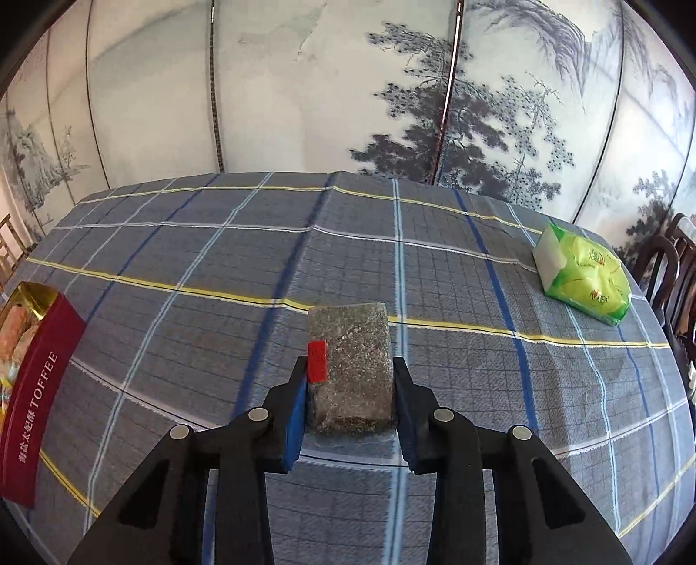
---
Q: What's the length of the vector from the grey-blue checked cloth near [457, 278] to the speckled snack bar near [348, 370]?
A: 188 millimeters
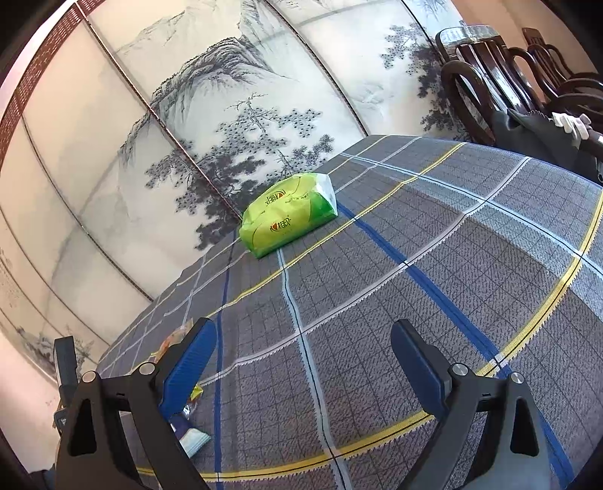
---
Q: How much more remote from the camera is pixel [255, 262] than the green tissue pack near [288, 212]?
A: 45 millimeters
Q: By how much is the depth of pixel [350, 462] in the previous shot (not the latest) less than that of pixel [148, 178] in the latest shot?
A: 425 millimeters
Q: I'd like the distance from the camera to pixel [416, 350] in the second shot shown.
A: 77 millimeters
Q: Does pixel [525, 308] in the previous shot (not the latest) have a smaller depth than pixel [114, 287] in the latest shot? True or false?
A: True
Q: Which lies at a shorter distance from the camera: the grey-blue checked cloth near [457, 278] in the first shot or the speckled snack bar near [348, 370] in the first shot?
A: The speckled snack bar
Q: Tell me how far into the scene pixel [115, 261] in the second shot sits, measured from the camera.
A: 652 millimeters
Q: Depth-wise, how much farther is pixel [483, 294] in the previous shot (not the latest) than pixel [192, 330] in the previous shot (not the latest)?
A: 49 millimeters
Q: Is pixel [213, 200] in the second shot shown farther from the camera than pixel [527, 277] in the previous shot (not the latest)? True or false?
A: True
